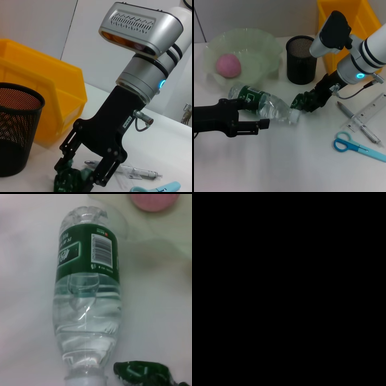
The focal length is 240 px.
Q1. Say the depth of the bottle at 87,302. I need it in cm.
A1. 19.1

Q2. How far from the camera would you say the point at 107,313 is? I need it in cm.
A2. 19.1

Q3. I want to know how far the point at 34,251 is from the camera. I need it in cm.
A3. 29.4

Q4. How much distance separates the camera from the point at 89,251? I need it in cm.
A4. 20.9

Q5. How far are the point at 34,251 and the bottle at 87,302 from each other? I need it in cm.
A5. 13.4

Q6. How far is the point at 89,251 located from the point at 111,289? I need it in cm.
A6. 3.9

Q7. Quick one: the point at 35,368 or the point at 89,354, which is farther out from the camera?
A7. point at 35,368

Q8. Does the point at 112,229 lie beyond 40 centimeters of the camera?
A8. No

